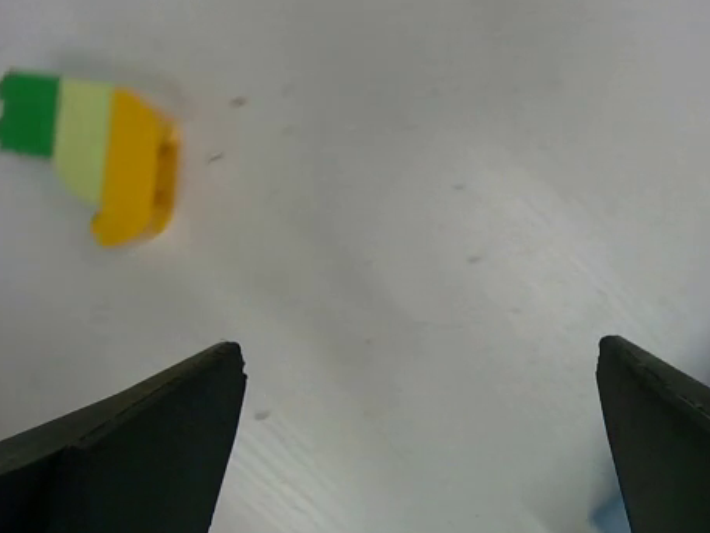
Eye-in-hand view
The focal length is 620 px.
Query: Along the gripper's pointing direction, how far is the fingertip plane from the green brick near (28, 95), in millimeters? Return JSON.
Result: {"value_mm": 122}
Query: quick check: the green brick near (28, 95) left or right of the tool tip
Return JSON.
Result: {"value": "left"}
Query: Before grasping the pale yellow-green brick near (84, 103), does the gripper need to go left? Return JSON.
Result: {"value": true}
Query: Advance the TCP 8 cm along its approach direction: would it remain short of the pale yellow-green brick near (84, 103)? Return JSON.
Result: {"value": true}
